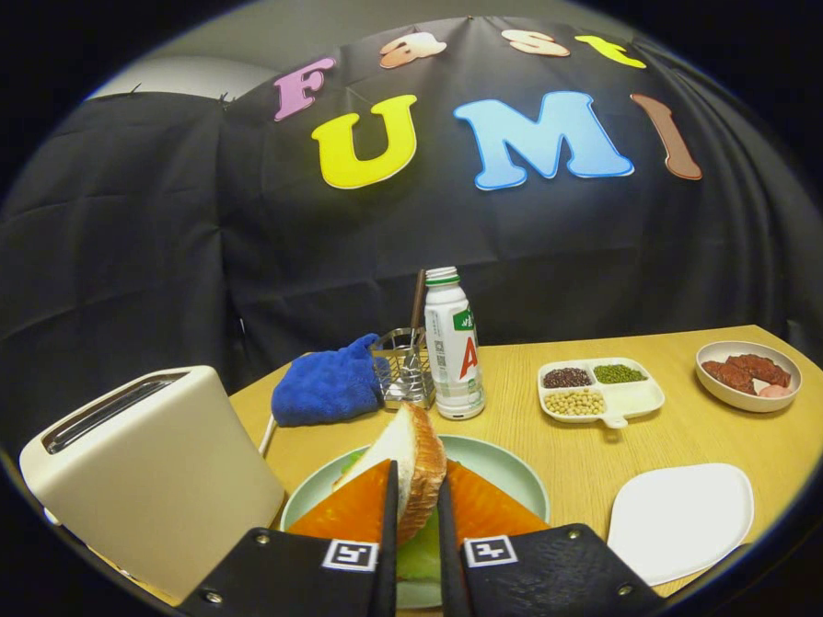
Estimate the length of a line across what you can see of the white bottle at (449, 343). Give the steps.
Actual span ≈ 5.9 cm
Endpoints: (426, 347), (476, 340)
Apparent span = √((476 - 426)² + (347 - 340)²) = 50 px
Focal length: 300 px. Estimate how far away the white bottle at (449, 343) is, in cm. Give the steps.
Depth = focal length × actual span / apparent span = 300 × 5.9 / 50 = 35.4 cm
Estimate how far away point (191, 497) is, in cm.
12.0
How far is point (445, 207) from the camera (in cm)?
59.2
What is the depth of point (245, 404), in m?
0.458
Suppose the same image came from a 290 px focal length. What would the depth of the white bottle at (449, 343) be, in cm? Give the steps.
Depth = focal length × actual span / apparent span = 290 × 5.9 / 50 = 34.2 cm
